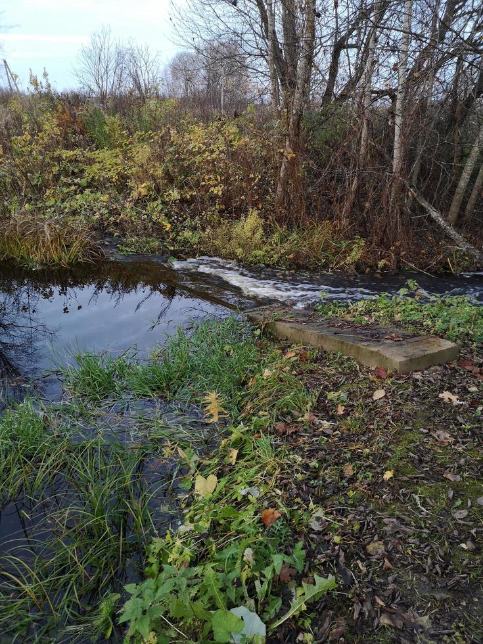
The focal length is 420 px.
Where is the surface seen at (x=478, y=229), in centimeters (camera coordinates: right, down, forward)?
(498, -195, 877)

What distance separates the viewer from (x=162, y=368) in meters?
4.18

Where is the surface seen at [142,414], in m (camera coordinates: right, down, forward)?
(-0.87, 0.81, 3.64)

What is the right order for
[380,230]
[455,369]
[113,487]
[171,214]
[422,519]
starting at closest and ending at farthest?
[422,519] → [113,487] → [455,369] → [380,230] → [171,214]

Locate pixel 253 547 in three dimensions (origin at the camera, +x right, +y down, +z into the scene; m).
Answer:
(0.07, 1.18, 2.19)

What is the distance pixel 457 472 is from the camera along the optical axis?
2574 mm

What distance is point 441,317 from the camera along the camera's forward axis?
4.75 meters

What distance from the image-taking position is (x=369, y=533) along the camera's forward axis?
2238 millimetres

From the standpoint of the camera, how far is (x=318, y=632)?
71.3 inches

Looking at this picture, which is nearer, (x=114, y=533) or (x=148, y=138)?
(x=114, y=533)

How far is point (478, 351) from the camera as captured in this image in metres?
3.95

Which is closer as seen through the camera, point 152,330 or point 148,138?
point 152,330

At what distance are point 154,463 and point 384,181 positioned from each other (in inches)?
273

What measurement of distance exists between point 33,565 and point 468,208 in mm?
9578

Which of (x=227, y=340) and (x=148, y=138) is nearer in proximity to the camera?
(x=227, y=340)

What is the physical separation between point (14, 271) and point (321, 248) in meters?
5.75

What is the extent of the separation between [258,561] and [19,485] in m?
1.84

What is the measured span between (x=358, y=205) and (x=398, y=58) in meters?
2.53

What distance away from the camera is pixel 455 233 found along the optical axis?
795 cm

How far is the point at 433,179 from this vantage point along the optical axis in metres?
8.98

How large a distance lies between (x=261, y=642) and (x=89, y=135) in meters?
12.9

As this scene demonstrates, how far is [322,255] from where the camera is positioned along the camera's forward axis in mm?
8039

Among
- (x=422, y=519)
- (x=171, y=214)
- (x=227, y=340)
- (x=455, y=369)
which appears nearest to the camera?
(x=422, y=519)
